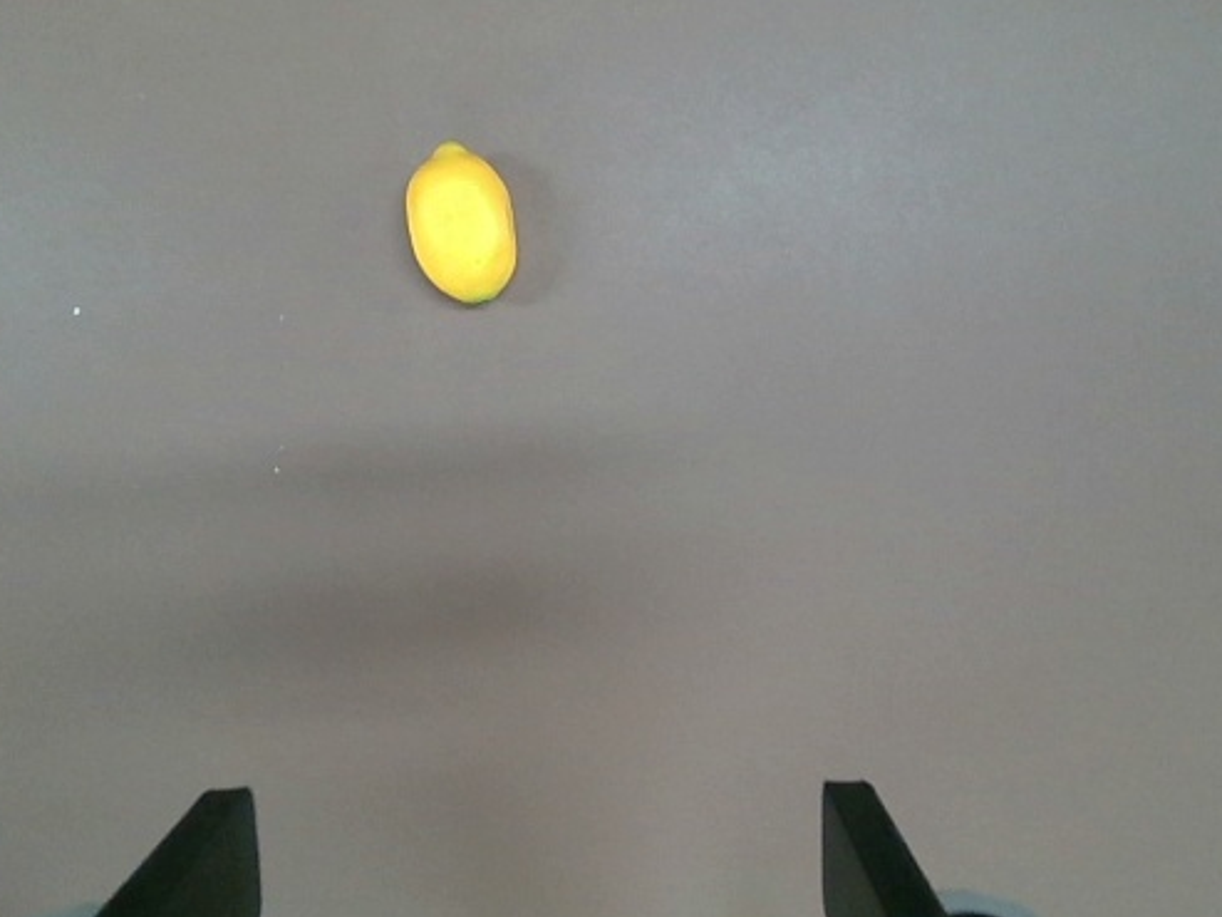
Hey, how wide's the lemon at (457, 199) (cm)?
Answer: 5.7 cm.
